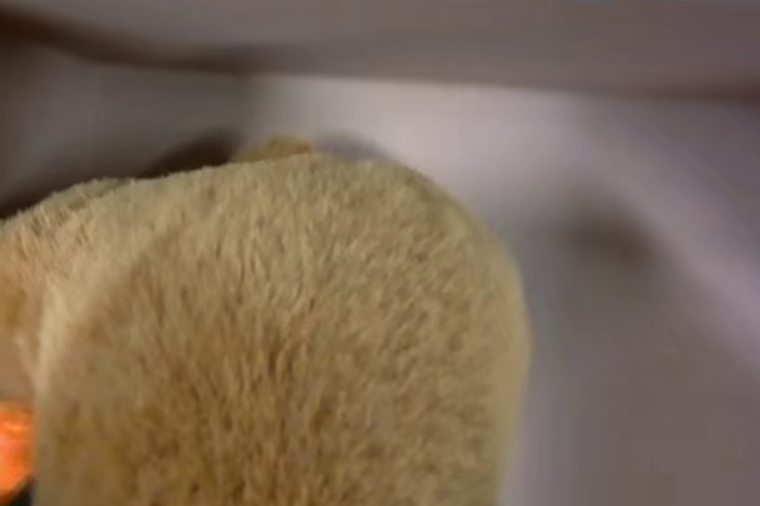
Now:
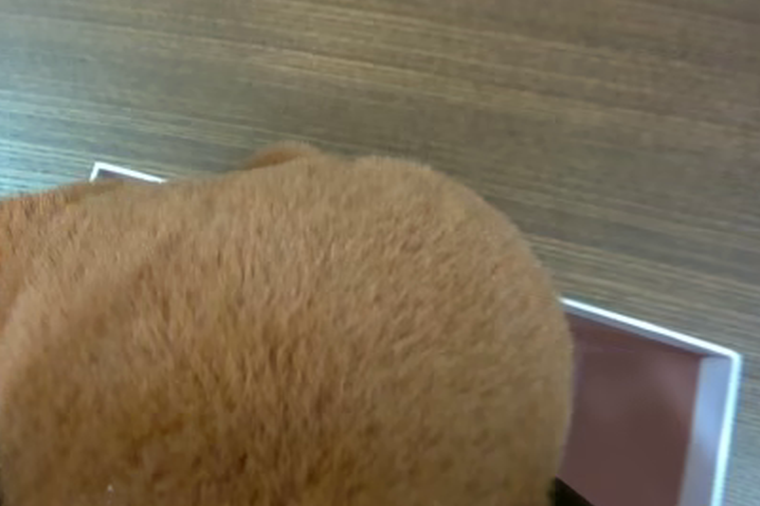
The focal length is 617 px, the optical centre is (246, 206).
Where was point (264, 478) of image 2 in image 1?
moved
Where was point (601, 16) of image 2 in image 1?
out of view
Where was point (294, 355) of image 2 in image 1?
moved
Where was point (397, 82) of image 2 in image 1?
out of view
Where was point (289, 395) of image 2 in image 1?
moved
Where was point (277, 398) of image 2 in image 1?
moved
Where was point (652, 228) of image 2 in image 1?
out of view
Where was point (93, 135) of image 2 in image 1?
out of view
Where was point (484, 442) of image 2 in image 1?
on the gripper
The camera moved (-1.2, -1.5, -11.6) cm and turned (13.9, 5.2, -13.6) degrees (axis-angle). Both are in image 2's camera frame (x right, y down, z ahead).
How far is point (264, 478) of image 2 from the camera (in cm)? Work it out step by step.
Same point in image 1: it moved, so can't triangulate
Depth ≈ 5.9 cm
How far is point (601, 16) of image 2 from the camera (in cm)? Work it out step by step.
Same point in image 1: out of view, so can't triangulate
Depth ≈ 28.9 cm
